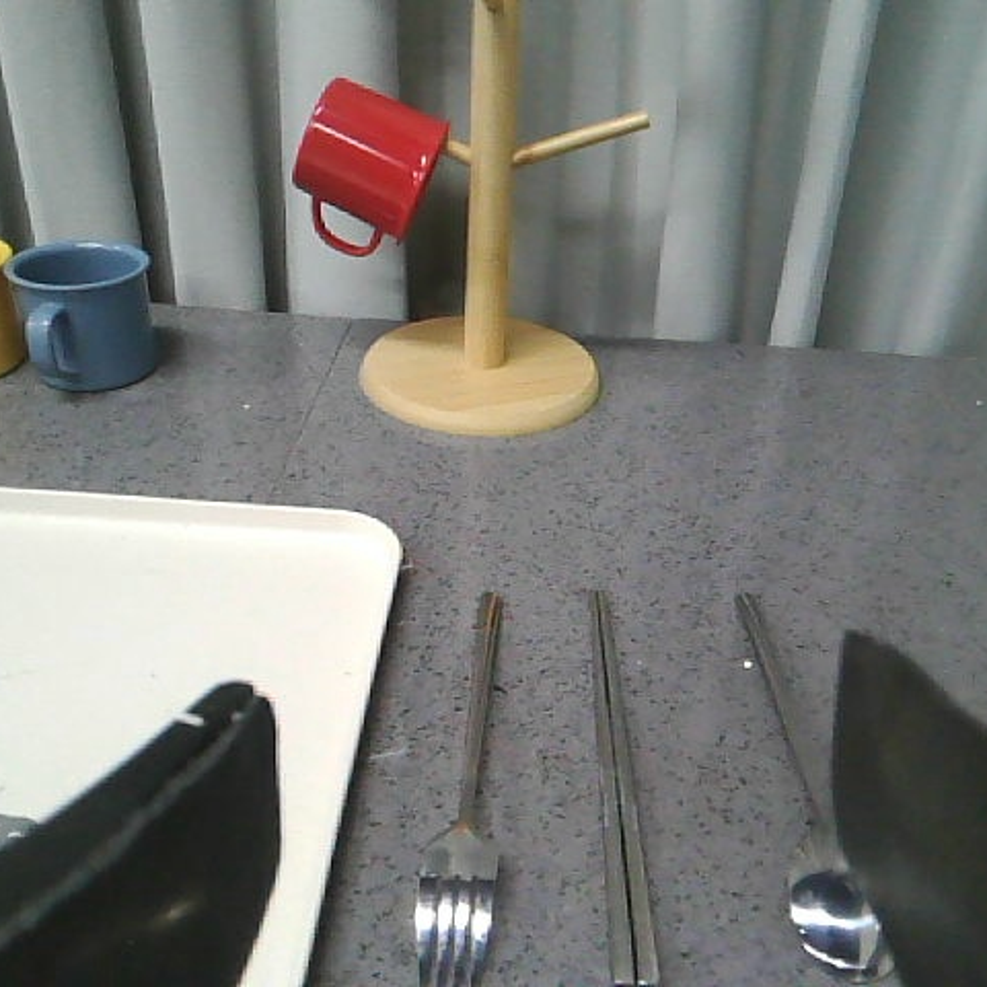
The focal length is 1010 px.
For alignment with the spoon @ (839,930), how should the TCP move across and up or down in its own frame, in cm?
9.0 centimetres to the right, then 17.8 centimetres down.
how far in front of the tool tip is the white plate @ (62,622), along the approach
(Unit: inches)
Approximately 10.7 inches.
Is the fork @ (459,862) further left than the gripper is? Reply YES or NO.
YES.
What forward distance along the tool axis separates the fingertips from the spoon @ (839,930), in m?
Approximately 0.153 metres.
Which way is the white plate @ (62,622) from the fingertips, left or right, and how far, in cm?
20.2 centimetres to the left.
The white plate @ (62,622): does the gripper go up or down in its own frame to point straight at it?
Down.
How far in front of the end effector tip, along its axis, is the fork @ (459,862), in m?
Approximately 0.168 metres.
